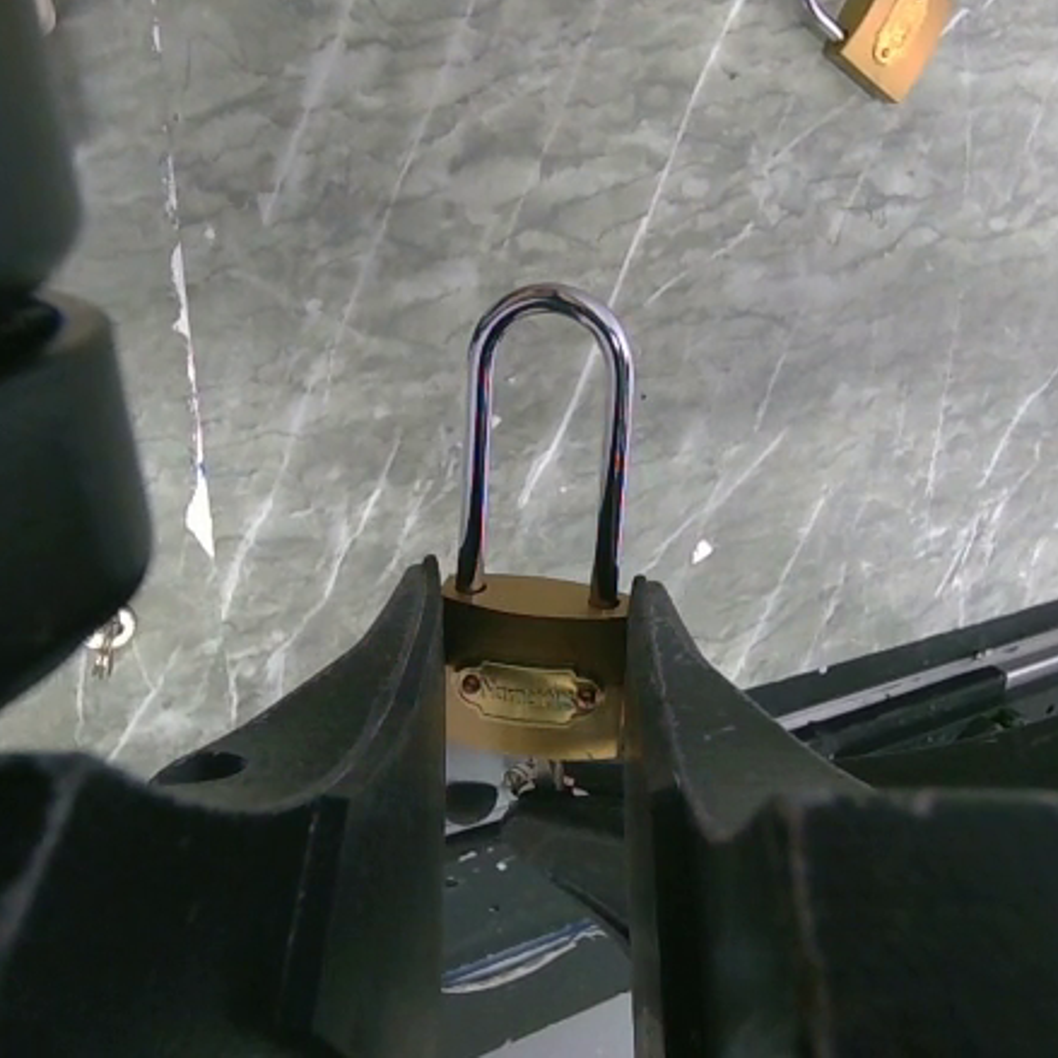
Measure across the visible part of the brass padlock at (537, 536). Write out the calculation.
Actual span: about 7.3 cm
Endpoints: (531, 755), (544, 285)
Span in pixels = sqrt((544 - 531)^2 + (755 - 285)^2) = 470 px
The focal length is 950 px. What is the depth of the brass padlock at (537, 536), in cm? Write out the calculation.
Depth = focal length * actual span / span in pixels = 950 * 7.3 / 470 = 14.8 cm
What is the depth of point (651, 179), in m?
0.289
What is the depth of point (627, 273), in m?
0.297
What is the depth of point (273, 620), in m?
0.287
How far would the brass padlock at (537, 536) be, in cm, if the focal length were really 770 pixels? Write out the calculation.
Depth = focal length * actual span / span in pixels = 770 * 7.3 / 470 = 12.0 cm
